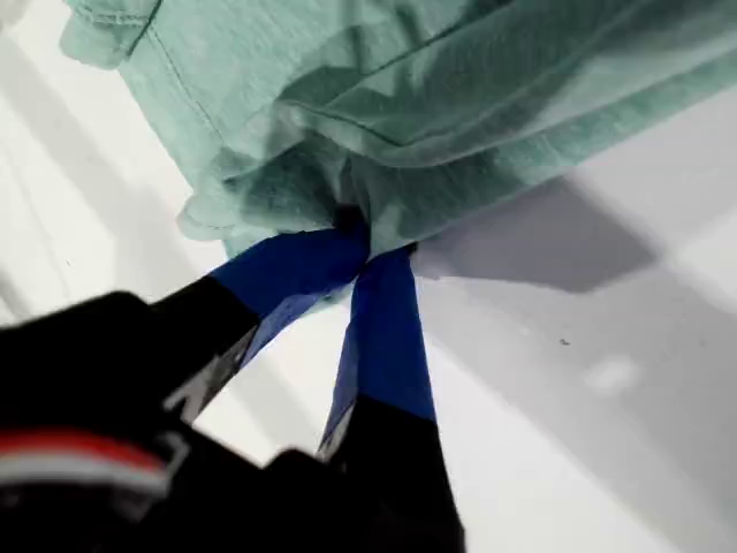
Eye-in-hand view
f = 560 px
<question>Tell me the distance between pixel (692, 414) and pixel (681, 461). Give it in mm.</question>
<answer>16 millimeters</answer>
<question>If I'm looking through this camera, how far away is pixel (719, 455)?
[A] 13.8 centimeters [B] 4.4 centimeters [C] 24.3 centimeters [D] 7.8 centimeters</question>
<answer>A</answer>
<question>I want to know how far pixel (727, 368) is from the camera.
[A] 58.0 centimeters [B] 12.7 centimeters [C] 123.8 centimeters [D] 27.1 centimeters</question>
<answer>B</answer>
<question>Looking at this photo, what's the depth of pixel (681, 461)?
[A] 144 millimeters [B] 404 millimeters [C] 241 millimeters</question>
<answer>A</answer>
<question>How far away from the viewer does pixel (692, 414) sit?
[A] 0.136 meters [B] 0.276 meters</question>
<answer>A</answer>
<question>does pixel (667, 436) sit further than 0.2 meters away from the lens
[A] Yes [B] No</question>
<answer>B</answer>
